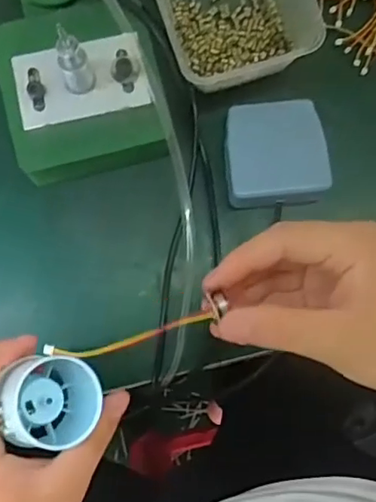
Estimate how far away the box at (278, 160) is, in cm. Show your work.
Opposite edges: (274, 101), (274, 204)
Physical size ≈ 8.5 cm
Size in pixels = 204 − 101 = 103 px
Focal length ≈ 580 px
Distance = focal length × physical size / size in pixels = 580 × 8.5 / 103 = 47.9 cm
